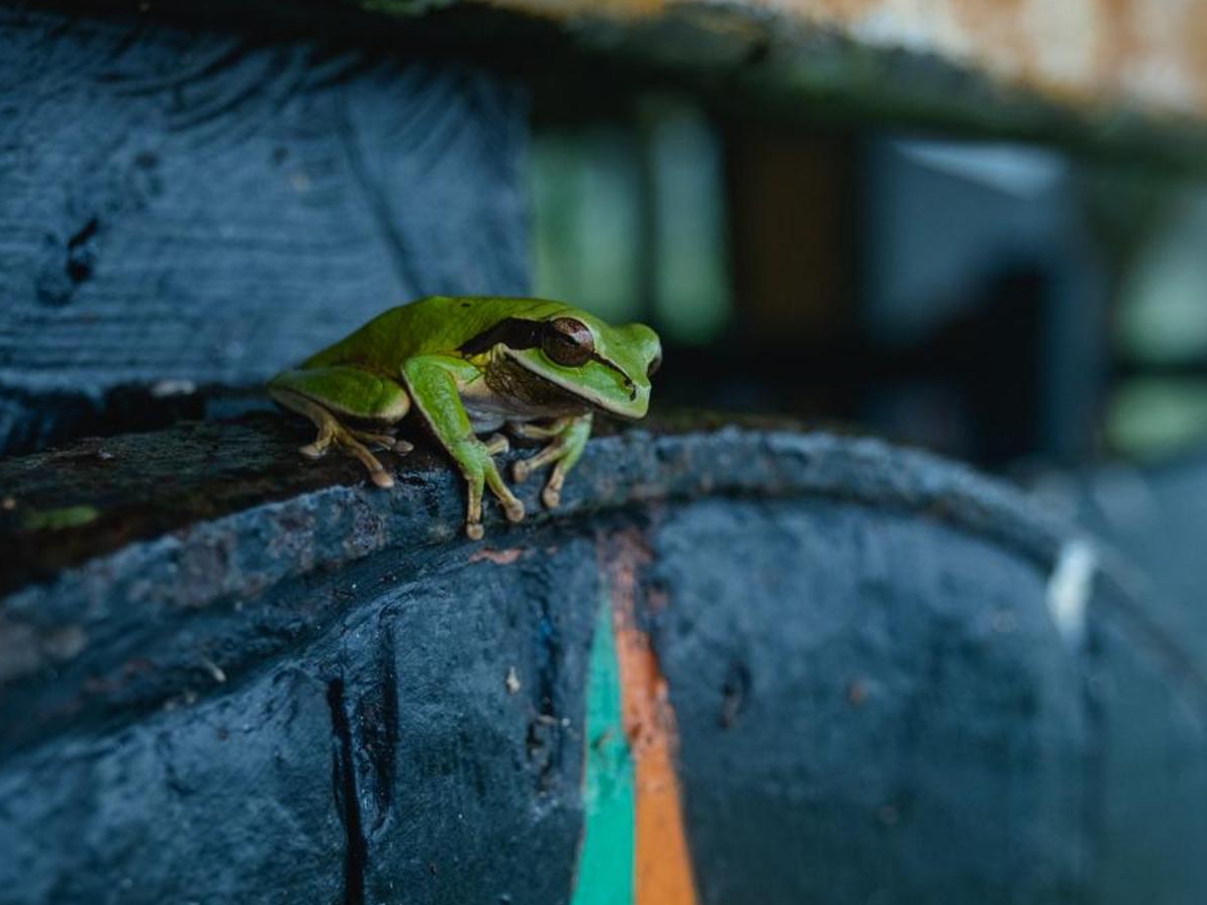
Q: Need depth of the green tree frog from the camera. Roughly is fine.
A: 33 cm
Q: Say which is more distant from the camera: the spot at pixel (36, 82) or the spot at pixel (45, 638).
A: the spot at pixel (36, 82)
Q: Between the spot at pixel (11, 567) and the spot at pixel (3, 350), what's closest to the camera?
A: the spot at pixel (11, 567)
